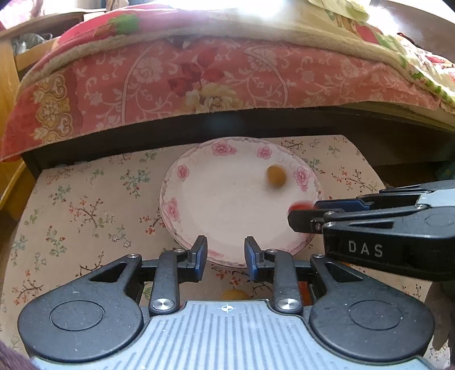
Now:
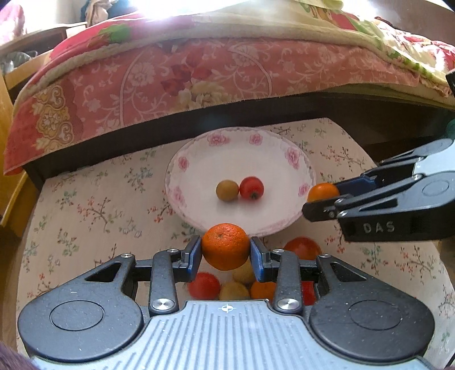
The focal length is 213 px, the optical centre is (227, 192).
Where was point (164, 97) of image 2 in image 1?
[170, 97]
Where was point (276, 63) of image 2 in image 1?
[295, 72]
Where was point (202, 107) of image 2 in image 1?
[209, 111]
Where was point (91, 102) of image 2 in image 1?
[93, 95]
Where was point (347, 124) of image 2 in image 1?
[361, 143]
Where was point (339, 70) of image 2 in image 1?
[360, 86]
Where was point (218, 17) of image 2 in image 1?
[237, 15]
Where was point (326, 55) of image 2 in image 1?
[348, 69]
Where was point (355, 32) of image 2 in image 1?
[380, 46]
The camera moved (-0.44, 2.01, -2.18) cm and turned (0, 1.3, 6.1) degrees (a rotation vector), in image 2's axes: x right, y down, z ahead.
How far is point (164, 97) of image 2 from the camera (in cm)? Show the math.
Same point in image 1: (170, 97)
Lens distortion: too large to triangulate
Depth ≈ 29.3 cm
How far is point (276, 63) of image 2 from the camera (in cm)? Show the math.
Same point in image 1: (295, 72)
Lens distortion: too large to triangulate
Depth ≈ 30.1 cm
